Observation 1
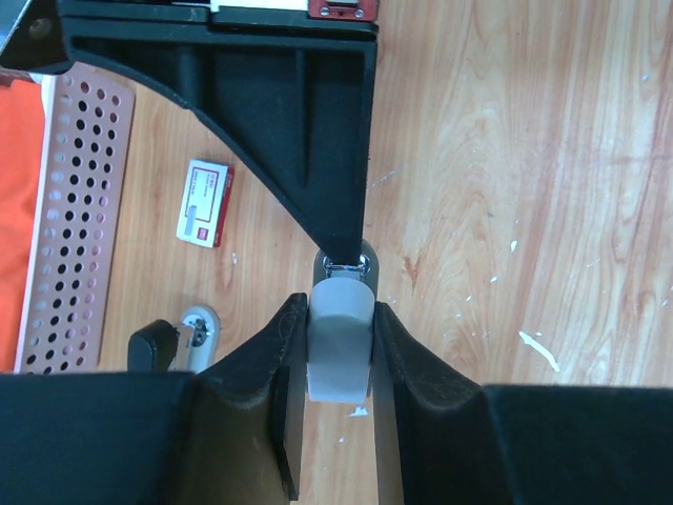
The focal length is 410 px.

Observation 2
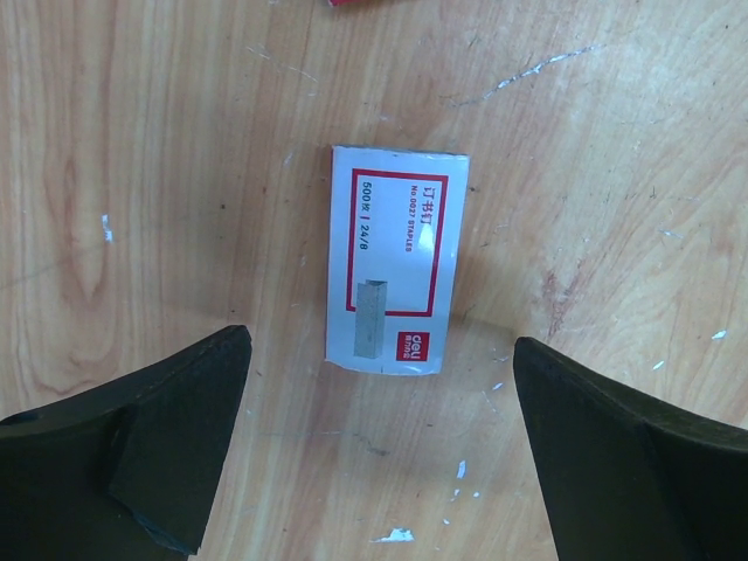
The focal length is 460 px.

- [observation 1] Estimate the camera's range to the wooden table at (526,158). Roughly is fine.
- 27 centimeters
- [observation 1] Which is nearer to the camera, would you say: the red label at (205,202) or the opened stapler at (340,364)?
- The opened stapler
